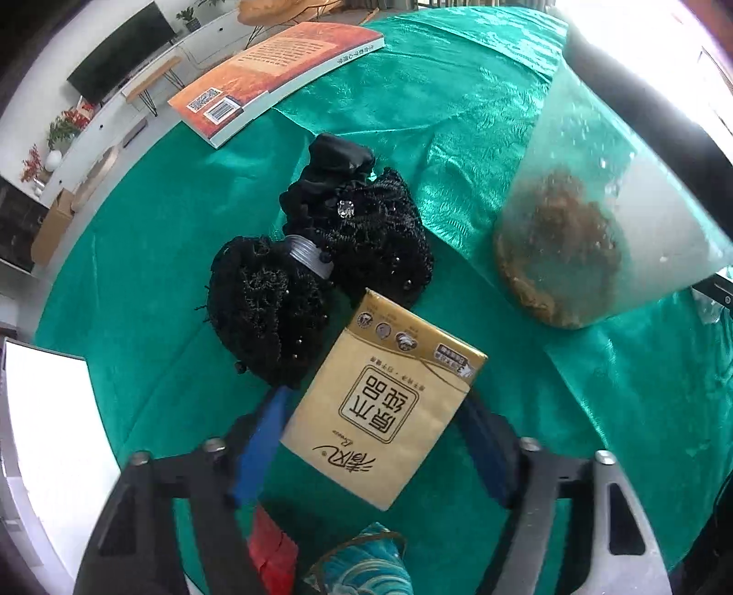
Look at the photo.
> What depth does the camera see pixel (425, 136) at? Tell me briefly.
Depth: 160mm.
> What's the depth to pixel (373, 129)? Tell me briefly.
It's 168mm away.
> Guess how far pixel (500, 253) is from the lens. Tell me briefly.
Roughly 127mm from the viewpoint.
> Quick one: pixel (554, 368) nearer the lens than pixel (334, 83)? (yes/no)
Yes.
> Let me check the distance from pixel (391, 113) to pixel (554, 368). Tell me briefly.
Around 199mm.
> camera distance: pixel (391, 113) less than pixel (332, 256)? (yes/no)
No.
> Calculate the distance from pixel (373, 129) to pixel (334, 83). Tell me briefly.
That's roughly 91mm.
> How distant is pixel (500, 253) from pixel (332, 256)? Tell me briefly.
Roughly 81mm in a straight line.
